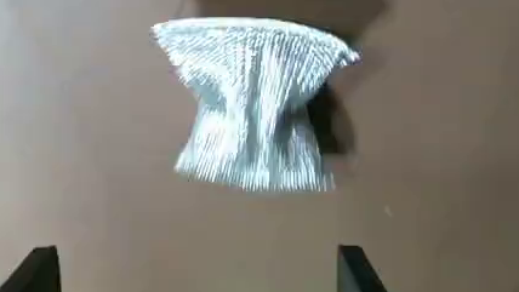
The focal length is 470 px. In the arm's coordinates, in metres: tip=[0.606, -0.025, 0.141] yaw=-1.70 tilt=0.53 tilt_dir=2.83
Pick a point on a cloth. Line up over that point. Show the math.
Cloth: pixel (255, 103)
Where the gripper would land: (232, 71)
Gap right in the image ~ 0.013 m
Gap up in the image ~ -0.020 m
Image right, in the arm's axes = (cos(yaw), sin(yaw)) = (cos(-1.70), sin(-1.70)) = (-0.129, -0.992)
Image up, in the arm's axes = (-sin(yaw), cos(yaw)) = (0.992, -0.129)
Move = gap right * image right + gap up * image up = 0.013 * (-0.129, -0.992) + (-0.020) * (0.992, -0.129) = (-0.022, -0.010) m
Goal = tip + move = (0.606, -0.025) + (-0.022, -0.010) = (0.584, -0.035) m
Distance to move = sqrt((-0.022)**2 + (-0.010)**2) = 0.024 m
Lined up already (within 0.02 m)? 0.024 >= 0.02, so no
